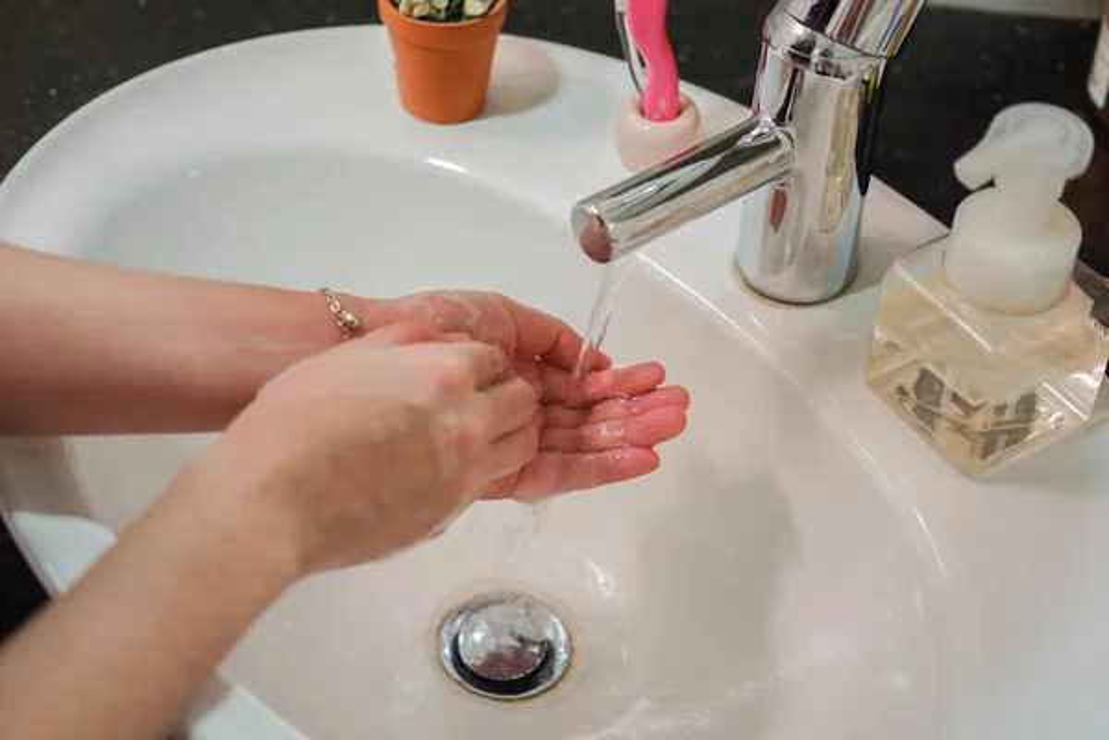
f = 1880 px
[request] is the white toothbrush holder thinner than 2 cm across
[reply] nope
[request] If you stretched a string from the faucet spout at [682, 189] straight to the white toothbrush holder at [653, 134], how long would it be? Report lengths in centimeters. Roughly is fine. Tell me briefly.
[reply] It comes to 13 cm.
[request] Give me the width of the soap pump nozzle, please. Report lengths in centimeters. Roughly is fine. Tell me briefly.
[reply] I'd put it at 4 cm.
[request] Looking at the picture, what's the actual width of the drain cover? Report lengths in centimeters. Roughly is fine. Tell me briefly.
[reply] Around 6 cm, I'd say.
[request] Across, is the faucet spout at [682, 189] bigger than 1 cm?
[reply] yep
